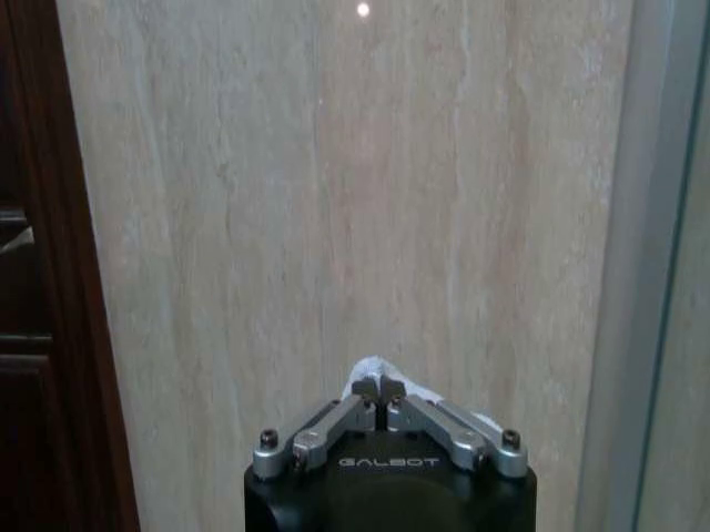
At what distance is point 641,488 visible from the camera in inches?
12.58

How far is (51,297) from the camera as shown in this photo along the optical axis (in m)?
0.379

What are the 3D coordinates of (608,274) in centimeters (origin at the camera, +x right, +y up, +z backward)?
(22.3, -0.1, -31.8)

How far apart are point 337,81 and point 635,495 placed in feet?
1.270

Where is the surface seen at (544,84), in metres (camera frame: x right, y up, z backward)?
(0.159, 0.122, -0.305)

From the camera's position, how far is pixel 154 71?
13.52 inches

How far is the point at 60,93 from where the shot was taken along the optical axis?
1.112 ft

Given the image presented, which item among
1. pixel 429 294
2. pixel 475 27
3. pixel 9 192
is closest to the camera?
pixel 475 27

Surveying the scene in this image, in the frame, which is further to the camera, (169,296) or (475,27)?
(169,296)

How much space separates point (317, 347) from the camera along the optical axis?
374 millimetres

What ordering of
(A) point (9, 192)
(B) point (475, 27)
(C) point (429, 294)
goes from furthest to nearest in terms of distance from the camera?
(A) point (9, 192)
(C) point (429, 294)
(B) point (475, 27)

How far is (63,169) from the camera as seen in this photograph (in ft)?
1.150

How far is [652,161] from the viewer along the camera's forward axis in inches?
10.77

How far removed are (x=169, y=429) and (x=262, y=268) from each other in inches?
7.54

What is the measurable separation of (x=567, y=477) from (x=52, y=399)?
28.33 inches

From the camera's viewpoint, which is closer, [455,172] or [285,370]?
[455,172]

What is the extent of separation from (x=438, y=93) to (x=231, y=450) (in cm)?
36.0

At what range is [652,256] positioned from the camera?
28.2 centimetres

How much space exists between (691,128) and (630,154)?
38 millimetres

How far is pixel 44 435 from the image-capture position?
570 mm

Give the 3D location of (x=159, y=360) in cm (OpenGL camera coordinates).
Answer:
(-22.3, -7.3, -39.9)

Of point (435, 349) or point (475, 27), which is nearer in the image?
point (475, 27)

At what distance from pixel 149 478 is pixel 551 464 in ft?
1.505
